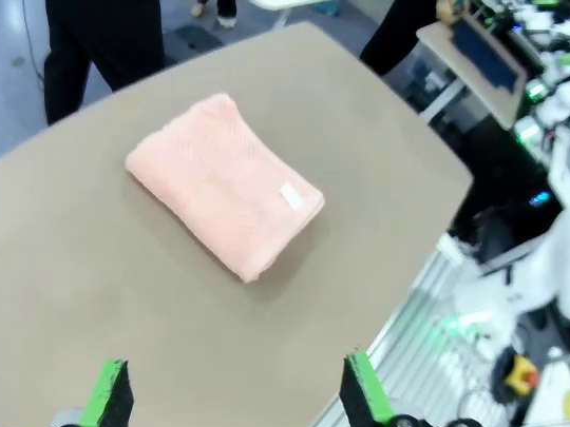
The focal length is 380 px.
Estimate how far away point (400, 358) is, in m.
0.75
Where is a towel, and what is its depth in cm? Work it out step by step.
Position in the image: (223, 185)
Opposite edges: (168, 123), (287, 242)
Size in the image = √((287 − 168)² + (242 − 123)²) = 168 px
True size ≈ 24.2 cm
Distance from the camera = focal length × true size / size in the image = 380 × 24.2 / 168 = 54.7 cm
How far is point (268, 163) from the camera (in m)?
0.56
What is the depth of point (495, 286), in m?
0.73
